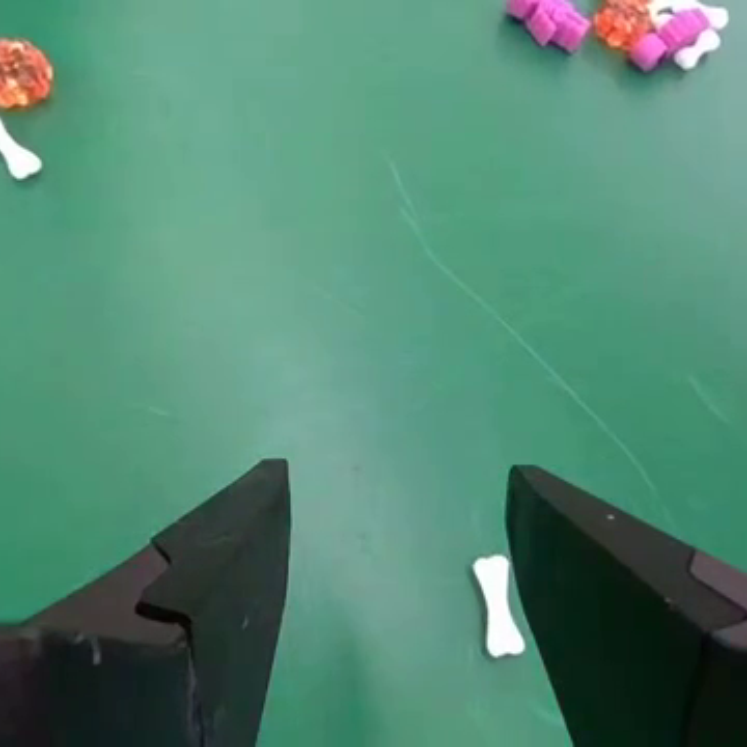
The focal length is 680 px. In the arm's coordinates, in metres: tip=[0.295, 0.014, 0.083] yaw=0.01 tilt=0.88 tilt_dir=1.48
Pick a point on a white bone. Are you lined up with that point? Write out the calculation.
White bone: pixel (501, 609)
Going straight down, the gripper lands at: (349, 585)
Gap right in the image ≈ 0.040 m
Gap up in the image ≈ -0.004 m
Image right, in the arm's axes = (cos(yaw), sin(yaw)) = (cos(0.01), sin(0.01)) = (1.000, 0.010)
Image up, in the arm's axes = (-sin(yaw), cos(yaw)) = (-0.010, 1.000)
Move = gap right × image right + gap up × image up = 0.040 × (1.000, 0.010) + (-0.004) × (-0.010, 1.000) = (0.040, -0.004) m
New position = tip + move = (0.295, 0.014) + (0.040, -0.004) = (0.335, 0.010) m
Length of the move = √(0.040² + (-0.004)²) = 0.040 m
Lined up (within 0.02 m)? 0.040 ≥ 0.02, so no
